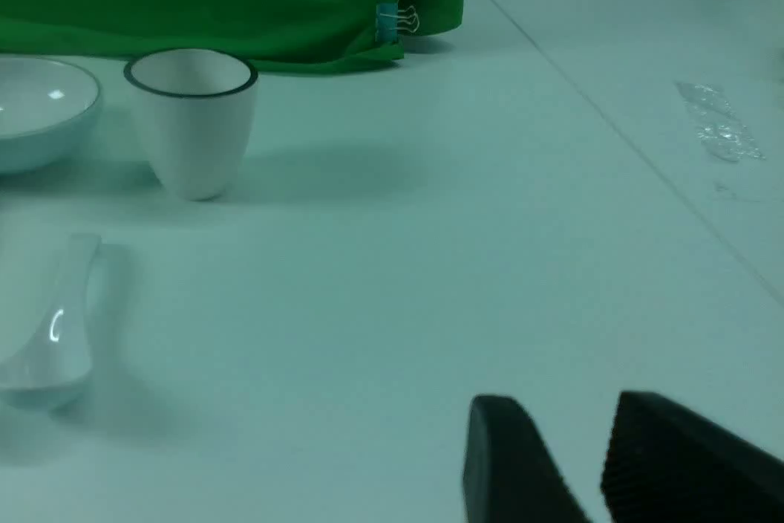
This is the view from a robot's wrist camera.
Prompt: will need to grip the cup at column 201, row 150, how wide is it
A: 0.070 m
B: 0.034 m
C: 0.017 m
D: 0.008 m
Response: A

